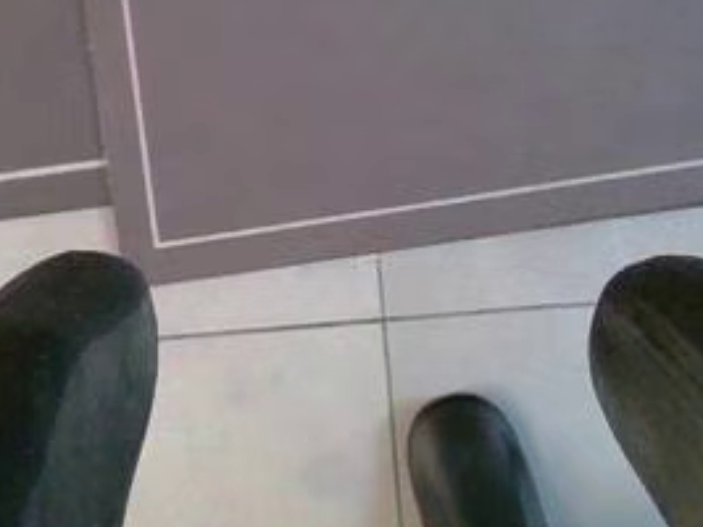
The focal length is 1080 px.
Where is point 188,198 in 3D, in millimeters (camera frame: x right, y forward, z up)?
(-102, 657, 41)

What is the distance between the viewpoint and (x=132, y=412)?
0.097 metres

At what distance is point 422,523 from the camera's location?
2.129 ft

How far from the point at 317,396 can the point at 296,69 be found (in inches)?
7.91

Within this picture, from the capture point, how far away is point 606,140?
2.121 feet

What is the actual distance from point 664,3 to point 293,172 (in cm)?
24.7

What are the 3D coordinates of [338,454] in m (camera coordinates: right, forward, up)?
(-0.009, 0.653, -0.115)

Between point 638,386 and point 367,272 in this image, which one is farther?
point 367,272

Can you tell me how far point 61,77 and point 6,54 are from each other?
0.040m

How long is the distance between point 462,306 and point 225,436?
6.49 inches

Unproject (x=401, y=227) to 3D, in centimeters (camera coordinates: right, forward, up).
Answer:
(2.9, 65.3, 2.2)

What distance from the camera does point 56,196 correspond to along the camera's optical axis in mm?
661

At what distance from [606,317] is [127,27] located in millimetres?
602

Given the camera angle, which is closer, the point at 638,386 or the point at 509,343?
the point at 638,386

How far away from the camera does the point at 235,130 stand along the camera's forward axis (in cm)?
65.6

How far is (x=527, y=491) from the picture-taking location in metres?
0.616

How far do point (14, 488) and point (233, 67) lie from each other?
611 mm

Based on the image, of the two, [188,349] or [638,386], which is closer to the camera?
[638,386]

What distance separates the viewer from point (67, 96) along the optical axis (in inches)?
26.03

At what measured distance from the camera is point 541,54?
25.55 inches

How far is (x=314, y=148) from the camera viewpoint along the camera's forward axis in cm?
65.4
